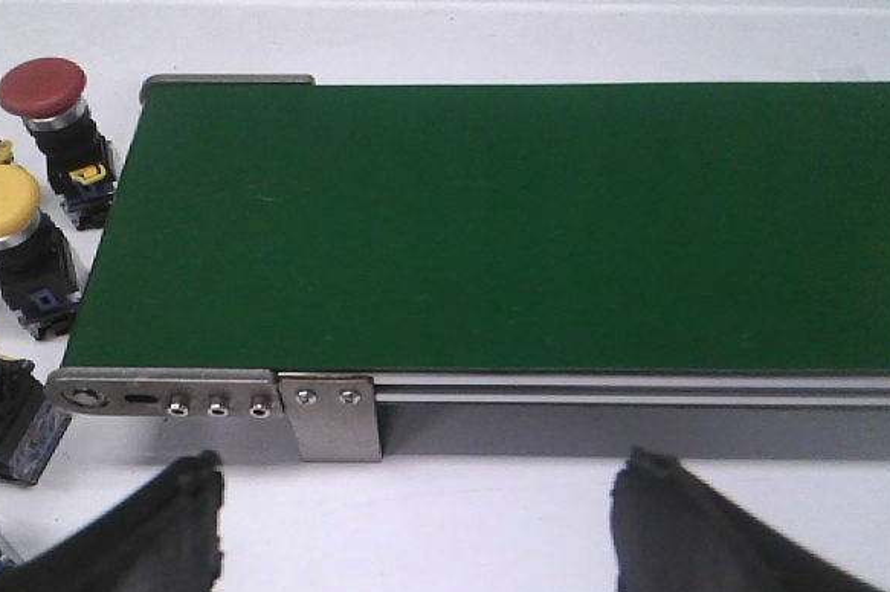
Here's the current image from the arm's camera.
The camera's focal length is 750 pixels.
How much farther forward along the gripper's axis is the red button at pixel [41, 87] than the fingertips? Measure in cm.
25.7 cm more.
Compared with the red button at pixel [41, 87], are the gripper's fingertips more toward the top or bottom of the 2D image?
The gripper's fingertips are closer to the bottom edge than the red button at pixel [41, 87].
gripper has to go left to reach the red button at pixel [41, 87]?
yes
